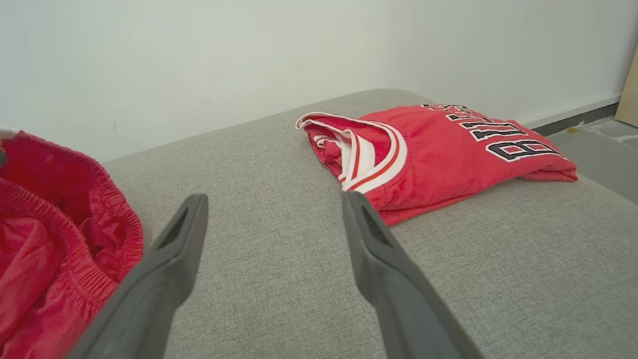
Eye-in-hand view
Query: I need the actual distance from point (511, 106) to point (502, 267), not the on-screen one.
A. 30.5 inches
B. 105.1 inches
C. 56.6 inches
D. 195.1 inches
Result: A.
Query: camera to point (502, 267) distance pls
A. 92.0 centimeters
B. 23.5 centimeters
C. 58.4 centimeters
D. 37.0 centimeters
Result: B.
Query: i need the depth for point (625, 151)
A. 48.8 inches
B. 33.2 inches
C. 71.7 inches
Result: B.
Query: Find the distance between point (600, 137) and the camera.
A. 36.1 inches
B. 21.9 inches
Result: A.
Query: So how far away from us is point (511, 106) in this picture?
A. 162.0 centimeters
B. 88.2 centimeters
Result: B.
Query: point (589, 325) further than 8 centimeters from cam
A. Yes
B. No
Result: A.
